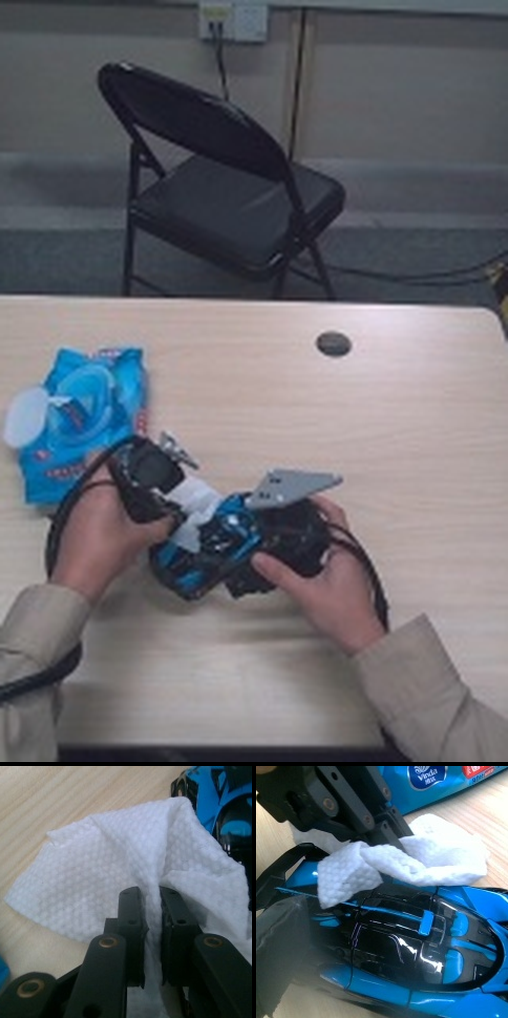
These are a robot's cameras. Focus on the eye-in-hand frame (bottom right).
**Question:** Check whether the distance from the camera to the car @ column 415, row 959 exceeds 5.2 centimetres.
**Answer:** Yes

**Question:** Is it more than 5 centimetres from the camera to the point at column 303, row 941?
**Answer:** Yes

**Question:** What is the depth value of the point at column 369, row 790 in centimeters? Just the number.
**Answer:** 12.5

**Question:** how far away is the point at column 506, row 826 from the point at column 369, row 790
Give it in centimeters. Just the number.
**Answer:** 11.4

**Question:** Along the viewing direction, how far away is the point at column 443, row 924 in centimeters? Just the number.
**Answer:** 9.8

